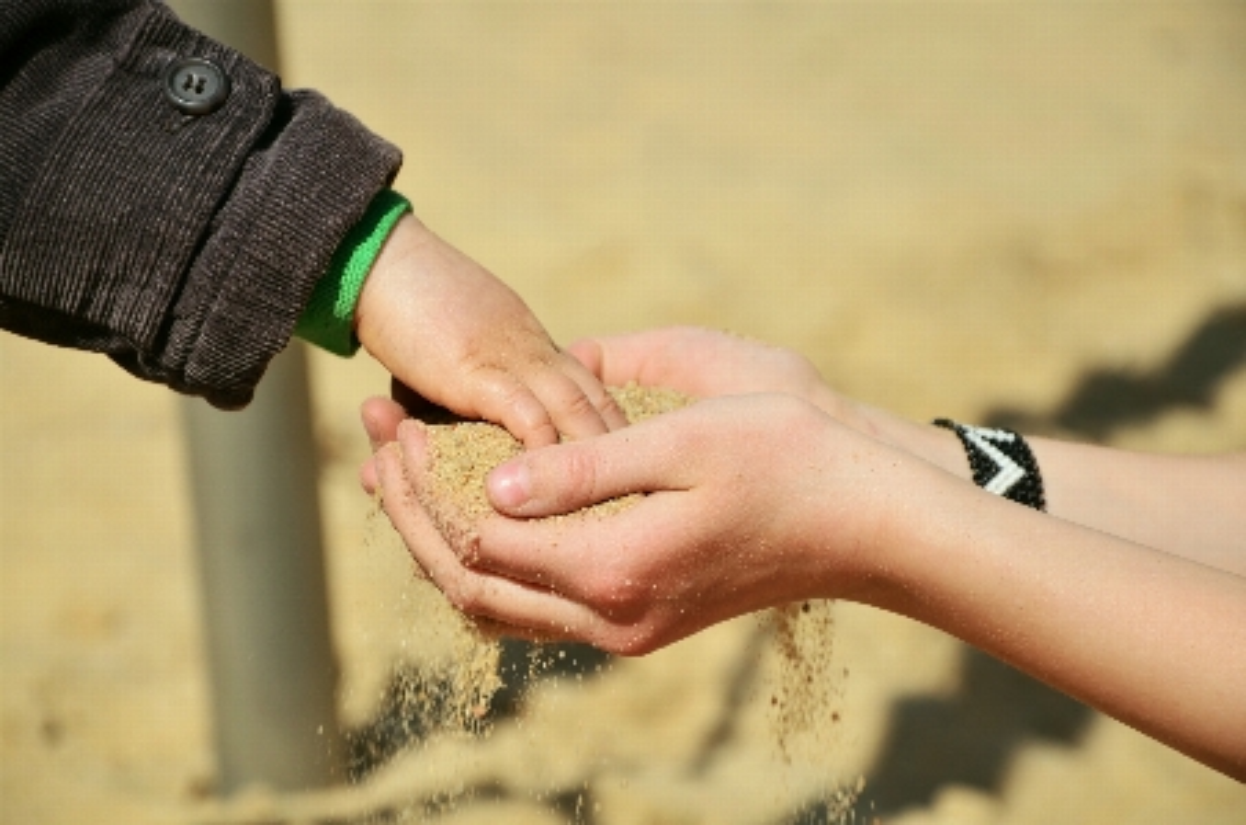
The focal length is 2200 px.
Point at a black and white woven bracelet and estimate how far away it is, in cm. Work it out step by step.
Position in the image: (1002, 464)
Edge pixels: (935, 420), (1046, 503)
Size in pixels = sqrt((1046 - 935)^2 + (503 - 420)^2) = 139 px
True size ≈ 4.4 cm
Distance = focal length * true size / size in pixels = 2200 * 4.4 / 139 = 69.6 cm
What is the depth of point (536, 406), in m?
0.62
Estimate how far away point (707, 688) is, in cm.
85.0
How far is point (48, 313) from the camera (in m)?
0.59
